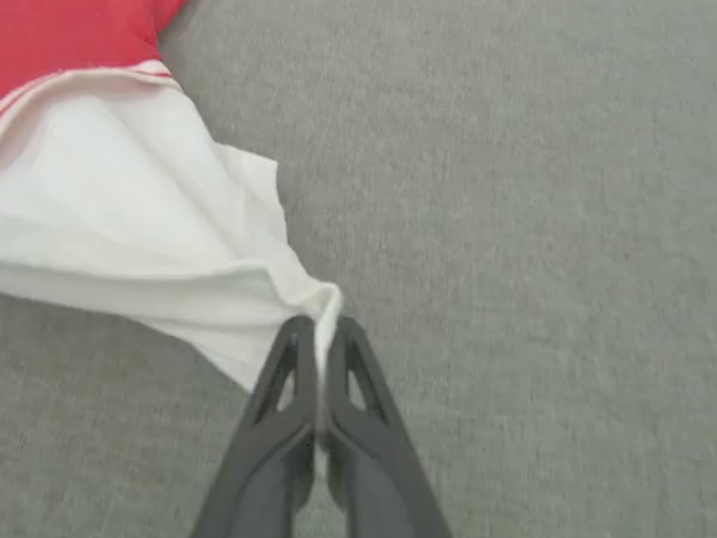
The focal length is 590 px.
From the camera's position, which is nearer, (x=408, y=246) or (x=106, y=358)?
(x=106, y=358)

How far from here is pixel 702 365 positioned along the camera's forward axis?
0.19 meters

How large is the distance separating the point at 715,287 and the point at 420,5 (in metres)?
0.18

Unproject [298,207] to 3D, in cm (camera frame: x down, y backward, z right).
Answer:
(-2.1, -20.6, -2.1)

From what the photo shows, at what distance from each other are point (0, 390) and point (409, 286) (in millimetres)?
126

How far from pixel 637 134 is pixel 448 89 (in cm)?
8.1

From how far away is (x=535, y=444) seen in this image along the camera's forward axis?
16.9 centimetres

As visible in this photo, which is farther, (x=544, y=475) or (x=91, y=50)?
(x=91, y=50)

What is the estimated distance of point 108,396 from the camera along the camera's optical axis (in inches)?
6.34

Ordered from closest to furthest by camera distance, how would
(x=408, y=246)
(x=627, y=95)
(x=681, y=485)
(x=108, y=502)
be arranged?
(x=108, y=502)
(x=681, y=485)
(x=408, y=246)
(x=627, y=95)

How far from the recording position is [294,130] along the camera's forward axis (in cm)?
22.9

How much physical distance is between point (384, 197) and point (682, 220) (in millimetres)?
115

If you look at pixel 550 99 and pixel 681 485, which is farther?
pixel 550 99

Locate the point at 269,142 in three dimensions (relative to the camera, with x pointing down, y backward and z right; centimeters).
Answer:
(-4.7, -22.3, -3.3)

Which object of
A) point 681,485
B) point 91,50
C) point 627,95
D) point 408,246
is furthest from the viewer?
point 627,95

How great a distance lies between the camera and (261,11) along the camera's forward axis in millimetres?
275

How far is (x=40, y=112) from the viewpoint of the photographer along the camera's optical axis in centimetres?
18.0

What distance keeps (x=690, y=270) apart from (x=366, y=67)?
0.15m

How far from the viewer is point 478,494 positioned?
0.522 ft

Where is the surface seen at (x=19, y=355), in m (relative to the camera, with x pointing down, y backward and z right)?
(0.025, -0.163, -0.098)

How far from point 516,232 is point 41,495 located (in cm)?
17.1

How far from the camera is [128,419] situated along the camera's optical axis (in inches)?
6.24

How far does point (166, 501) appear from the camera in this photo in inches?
5.87
